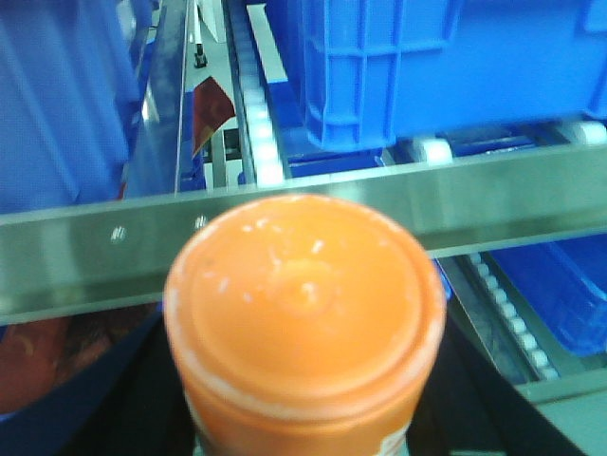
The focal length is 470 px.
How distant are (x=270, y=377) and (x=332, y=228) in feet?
0.106

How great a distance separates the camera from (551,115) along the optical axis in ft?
1.384

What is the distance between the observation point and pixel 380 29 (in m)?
0.338

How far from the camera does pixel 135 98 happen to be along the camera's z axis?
0.430 meters

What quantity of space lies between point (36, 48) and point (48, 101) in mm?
31

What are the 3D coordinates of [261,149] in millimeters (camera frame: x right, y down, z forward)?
(-28, -53, 432)

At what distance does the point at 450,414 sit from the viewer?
8.0 cm

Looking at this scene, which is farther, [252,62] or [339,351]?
[252,62]

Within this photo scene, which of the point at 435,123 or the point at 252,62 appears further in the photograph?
the point at 252,62

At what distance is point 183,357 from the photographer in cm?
7.8

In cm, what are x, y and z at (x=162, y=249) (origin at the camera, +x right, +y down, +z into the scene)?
(-9.1, 2.9, 33.5)

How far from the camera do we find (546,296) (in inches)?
33.49

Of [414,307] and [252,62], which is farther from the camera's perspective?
[252,62]

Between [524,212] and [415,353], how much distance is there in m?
0.349

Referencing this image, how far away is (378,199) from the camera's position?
1.133ft

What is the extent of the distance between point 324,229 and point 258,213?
0.014 metres

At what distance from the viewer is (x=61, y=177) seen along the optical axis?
318 mm

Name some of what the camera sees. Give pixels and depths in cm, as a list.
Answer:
- orange-lidded jar [303, 294]: 8.3 cm
